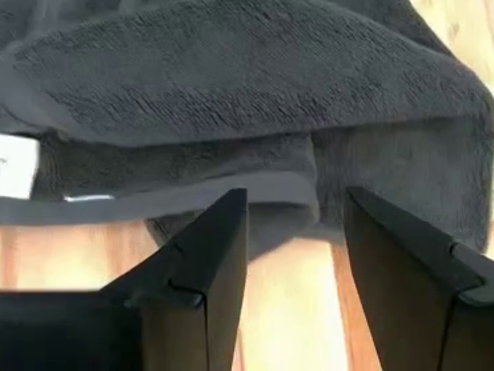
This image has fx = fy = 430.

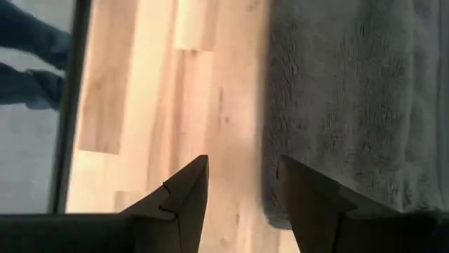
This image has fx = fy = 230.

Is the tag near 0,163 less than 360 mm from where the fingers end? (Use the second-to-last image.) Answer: Yes
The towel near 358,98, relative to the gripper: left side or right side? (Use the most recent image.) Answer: Right
